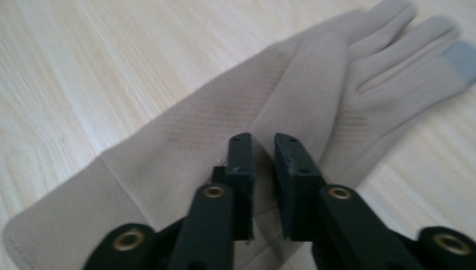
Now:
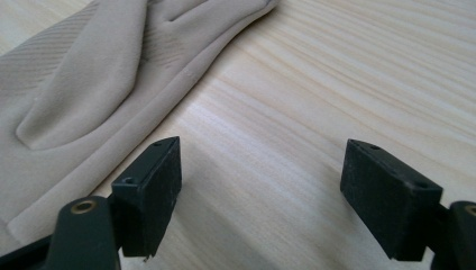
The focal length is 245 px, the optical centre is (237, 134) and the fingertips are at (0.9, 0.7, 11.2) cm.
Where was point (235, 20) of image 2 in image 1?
[427, 106]
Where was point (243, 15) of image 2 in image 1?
[437, 101]
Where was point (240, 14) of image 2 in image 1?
[436, 100]
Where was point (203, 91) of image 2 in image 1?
[374, 179]
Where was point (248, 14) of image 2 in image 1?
[443, 99]
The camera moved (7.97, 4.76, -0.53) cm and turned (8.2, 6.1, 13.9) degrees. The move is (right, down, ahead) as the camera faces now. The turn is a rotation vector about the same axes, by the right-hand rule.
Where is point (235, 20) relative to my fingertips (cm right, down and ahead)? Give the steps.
Same point in image 1: (427, 106)
Lens distortion: small
With the camera's turn undone = (427, 106) rotated by (-8.2, -6.1, -13.9) degrees = (379, 104)
Shift in x = 379 - 235 = 144 px
Pixels from centre = 379 - 237 = 142 px
Depth = (focal length * move right - pixels from centre * move ahead) / shift = (245 * 7.97 - 142 * (-0.53)) / 144 = (1952.65 - (-75.26)) / 144 = 2027.91 / 144 = 14.1 cm
Right of the camera = (x - centre x) * depth / focal length = (235 - 237) * 14.1 / 245 = -0.1 cm
Down from the camera = (y - centre y) * depth / focal length = (20 - 134) * 14.1 / 245 = -6.6 cm
From the fingertips = (right, down, depth) - fingertips = (-0.1, -6.6, 14.1) - (0.9, 0.7, 11.2) = (-1.0, -7.3, 2.9) cm
Would closing now pinch that exact spot? no
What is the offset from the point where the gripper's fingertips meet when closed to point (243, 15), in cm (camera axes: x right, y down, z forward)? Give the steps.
Same point in image 1: (437, 101)
Lens distortion: small
With the camera's turn undone = (437, 101) rotated by (-8.2, -6.1, -13.9) degrees = (385, 97)
Shift in x = 385 - 243 = 142 px
Pixels from centre = 385 - 237 = 148 px
Depth = (focal length * move right - pixels from centre * move ahead) / shift = (245 * 7.97 - 148 * (-0.53)) / 142 = (1952.65 - (-78.44)) / 142 = 2031.09 / 142 = 14.3 cm
Right of the camera = (x - centre x) * depth / focal length = (243 - 237) * 14.3 / 245 = 0.4 cm
Down from the camera = (y - centre y) * depth / focal length = (15 - 134) * 14.3 / 245 = -6.9 cm
From the fingertips = (right, down, depth) - fingertips = (0.4, -6.9, 14.3) - (0.9, 0.7, 11.2) = (-0.5, -7.6, 3.1) cm
Would closing now pinch that exact spot? no
